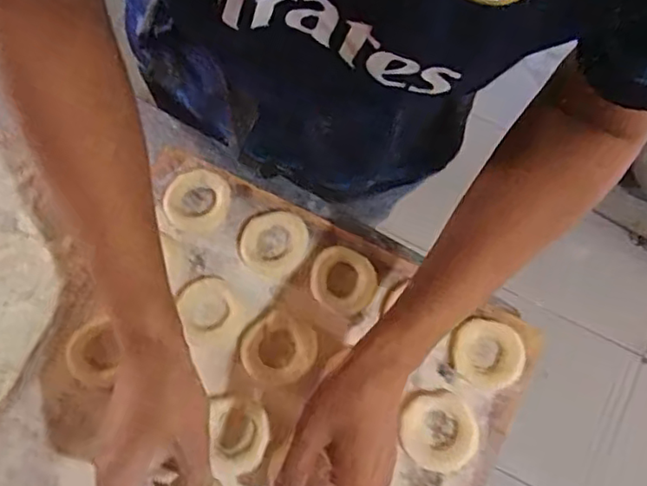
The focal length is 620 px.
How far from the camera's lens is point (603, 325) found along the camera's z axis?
5.132 ft

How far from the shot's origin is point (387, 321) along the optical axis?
18.95 inches

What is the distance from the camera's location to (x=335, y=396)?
469mm

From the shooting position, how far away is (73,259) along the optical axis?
23.89 inches

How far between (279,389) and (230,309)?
0.090 m

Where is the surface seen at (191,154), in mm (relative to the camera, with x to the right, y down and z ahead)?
(-137, -92, 638)

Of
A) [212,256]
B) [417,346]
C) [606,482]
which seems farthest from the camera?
[606,482]

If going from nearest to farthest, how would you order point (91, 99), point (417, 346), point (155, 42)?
point (91, 99)
point (417, 346)
point (155, 42)

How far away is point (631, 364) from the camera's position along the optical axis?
1.512 meters

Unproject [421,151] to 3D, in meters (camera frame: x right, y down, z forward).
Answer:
(0.093, -0.088, 0.592)

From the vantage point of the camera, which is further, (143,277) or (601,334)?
(601,334)

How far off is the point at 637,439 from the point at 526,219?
1280 millimetres

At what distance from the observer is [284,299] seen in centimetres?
60.0

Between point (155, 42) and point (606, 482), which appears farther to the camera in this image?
point (606, 482)

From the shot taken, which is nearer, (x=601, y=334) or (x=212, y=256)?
(x=212, y=256)

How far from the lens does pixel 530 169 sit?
1.557 feet

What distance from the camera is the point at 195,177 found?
62.3cm

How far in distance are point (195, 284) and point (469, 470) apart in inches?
12.06

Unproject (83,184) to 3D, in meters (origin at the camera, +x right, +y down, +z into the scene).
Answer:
(-0.165, -0.040, 0.426)

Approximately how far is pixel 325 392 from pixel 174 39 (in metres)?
0.316

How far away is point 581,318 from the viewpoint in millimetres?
1591

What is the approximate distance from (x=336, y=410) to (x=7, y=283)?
1.152 ft

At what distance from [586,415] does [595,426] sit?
0.032m
